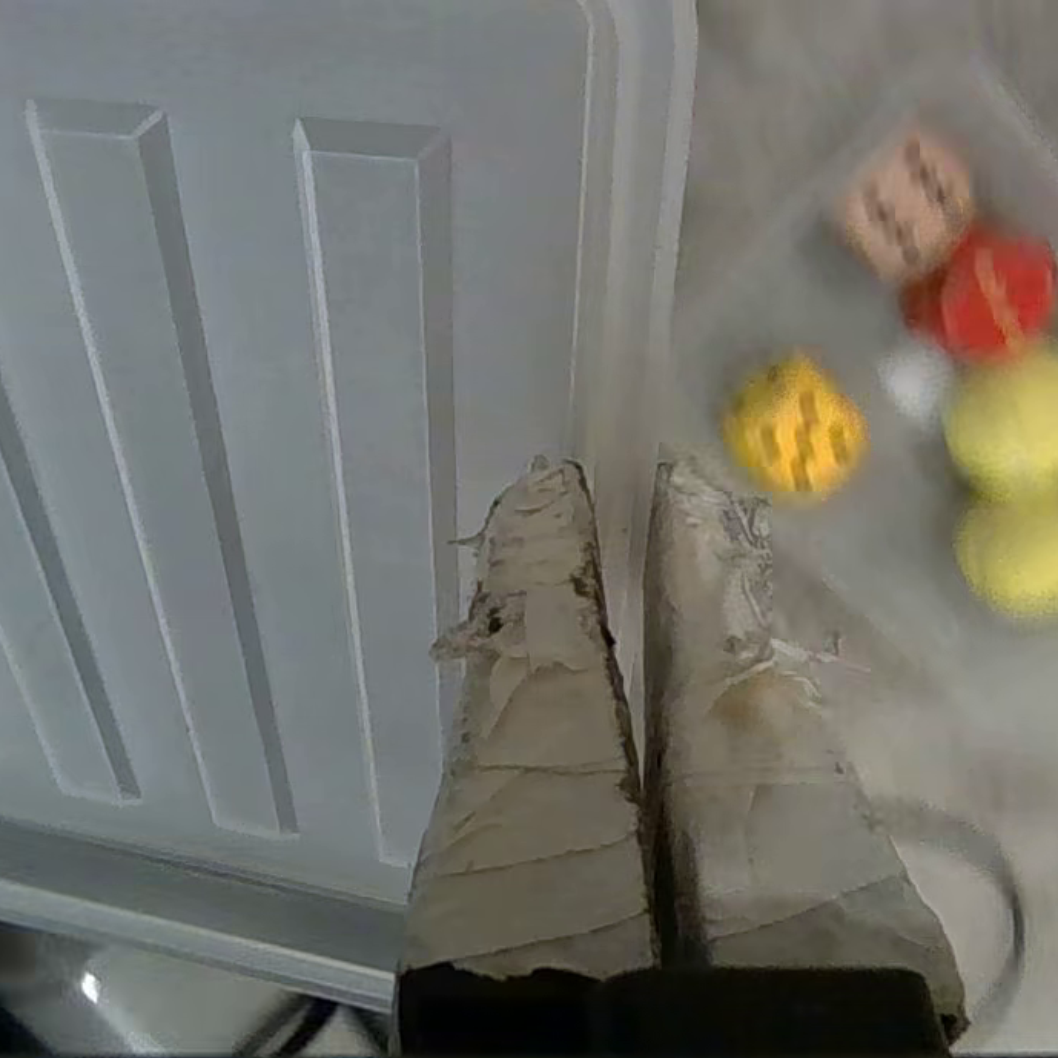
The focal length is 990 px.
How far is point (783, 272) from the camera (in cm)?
45.1
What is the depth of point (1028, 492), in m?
0.46
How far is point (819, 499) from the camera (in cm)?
50.4
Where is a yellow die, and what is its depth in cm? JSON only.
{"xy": [796, 432], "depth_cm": 43.5}
